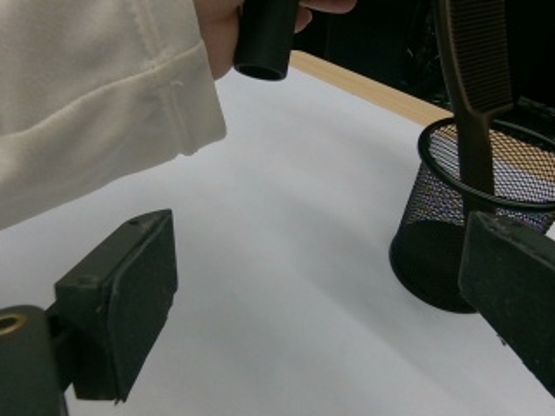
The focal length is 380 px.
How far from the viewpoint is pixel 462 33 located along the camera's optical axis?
192 millimetres

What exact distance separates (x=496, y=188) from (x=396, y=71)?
5.305 feet

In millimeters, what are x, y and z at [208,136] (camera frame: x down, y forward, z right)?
(-30, 156, -28)

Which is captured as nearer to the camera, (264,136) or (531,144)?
(531,144)

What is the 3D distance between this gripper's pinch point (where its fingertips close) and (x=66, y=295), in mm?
68

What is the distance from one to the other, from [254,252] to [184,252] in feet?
0.17

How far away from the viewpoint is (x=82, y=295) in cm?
6.2

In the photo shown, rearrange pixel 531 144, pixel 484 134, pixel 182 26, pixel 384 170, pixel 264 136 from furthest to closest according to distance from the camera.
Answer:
pixel 264 136 → pixel 384 170 → pixel 531 144 → pixel 484 134 → pixel 182 26

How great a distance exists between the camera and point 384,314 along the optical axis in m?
0.24

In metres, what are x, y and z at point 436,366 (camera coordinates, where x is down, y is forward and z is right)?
(0.093, 0.219, 0.093)

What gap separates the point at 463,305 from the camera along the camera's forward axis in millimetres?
242

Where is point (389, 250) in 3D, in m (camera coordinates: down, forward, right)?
(0.032, 0.286, 0.085)

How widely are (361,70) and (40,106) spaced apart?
170.7 cm

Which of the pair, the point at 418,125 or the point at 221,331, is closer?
the point at 221,331

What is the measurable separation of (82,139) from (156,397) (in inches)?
5.72

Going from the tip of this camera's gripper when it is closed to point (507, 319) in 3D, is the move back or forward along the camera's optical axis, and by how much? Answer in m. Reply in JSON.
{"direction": "back", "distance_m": 0.033}

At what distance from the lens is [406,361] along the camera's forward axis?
221 millimetres

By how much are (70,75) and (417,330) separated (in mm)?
227

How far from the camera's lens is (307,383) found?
211 mm

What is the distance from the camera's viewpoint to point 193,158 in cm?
36.9

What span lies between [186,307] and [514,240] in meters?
0.21

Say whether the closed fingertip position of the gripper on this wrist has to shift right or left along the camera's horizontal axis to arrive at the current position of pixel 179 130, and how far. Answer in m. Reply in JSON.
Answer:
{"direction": "left", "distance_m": 0.050}

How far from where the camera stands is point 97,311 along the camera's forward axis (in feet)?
0.21

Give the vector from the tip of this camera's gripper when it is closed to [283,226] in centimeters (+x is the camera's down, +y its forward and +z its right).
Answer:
(0.8, 19.0, -0.6)

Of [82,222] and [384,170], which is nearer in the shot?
[82,222]

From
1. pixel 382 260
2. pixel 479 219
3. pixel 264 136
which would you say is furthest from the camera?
pixel 264 136

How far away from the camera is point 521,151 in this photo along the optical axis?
23.3 cm
